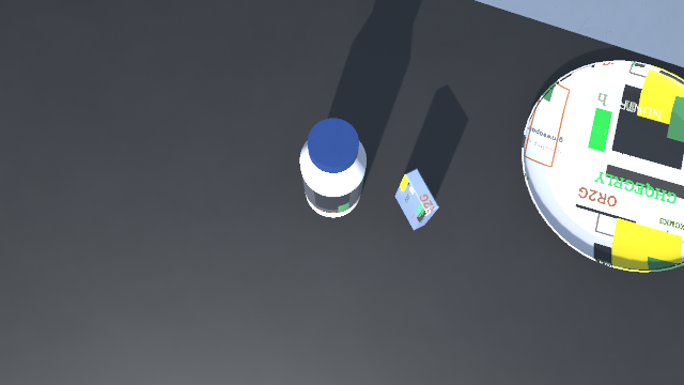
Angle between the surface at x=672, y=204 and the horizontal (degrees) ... 0
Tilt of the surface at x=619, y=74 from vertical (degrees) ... 68
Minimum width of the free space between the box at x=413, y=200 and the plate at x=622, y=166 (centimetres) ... 8
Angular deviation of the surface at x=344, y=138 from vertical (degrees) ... 90
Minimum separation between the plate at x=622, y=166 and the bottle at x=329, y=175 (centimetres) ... 12
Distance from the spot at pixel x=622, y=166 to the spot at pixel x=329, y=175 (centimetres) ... 25
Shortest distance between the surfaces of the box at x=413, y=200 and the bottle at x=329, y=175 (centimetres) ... 3
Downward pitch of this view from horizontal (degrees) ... 76
